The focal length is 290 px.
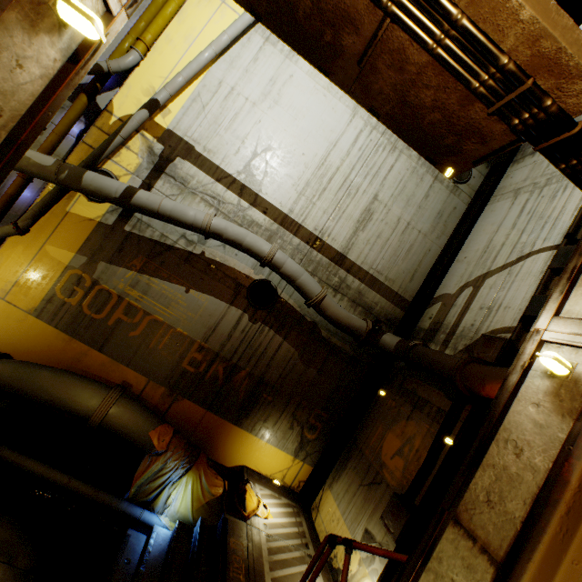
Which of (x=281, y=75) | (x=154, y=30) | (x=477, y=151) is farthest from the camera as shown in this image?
(x=281, y=75)

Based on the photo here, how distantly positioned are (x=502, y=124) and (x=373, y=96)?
5.27ft

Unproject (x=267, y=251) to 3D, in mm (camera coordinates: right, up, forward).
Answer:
(-521, 888, 6535)

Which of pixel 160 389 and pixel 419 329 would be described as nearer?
pixel 160 389

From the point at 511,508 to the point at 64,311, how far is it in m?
8.46

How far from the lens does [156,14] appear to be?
7277 millimetres

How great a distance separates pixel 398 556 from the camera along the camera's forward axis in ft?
9.88

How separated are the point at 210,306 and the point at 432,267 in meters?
6.44

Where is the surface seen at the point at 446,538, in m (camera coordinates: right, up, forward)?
(1.08, -1.72, 2.02)

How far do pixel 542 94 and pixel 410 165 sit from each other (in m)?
6.10

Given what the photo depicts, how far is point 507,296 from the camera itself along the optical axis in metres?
6.01

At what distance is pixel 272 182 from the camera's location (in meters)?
7.75

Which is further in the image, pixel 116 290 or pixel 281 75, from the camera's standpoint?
pixel 281 75

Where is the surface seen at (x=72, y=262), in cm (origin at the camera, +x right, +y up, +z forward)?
(-517, 68, 688)

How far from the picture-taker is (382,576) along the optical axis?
15.6 feet

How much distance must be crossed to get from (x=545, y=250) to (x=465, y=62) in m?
4.73

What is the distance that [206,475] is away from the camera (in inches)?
260

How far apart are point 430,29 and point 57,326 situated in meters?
8.62

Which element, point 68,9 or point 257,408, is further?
point 257,408

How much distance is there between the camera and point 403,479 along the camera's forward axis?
18.6 ft

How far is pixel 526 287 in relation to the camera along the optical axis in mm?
5742

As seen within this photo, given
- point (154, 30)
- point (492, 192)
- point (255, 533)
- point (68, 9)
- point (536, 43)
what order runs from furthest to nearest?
point (492, 192) > point (154, 30) > point (255, 533) > point (536, 43) > point (68, 9)

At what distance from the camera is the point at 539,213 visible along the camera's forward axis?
257 inches
